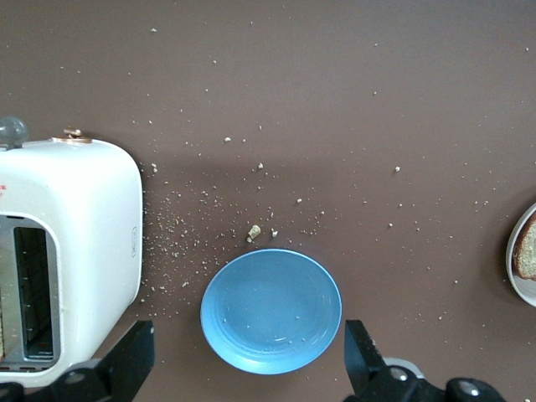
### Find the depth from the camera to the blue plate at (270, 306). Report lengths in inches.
Approximately 18.5 inches.

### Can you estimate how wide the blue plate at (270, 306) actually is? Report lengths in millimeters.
Looks like 195 millimeters.

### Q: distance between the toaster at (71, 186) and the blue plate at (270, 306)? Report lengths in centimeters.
Roughly 30.8 centimeters in a straight line.

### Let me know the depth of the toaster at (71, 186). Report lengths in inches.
10.5 inches, roughly.

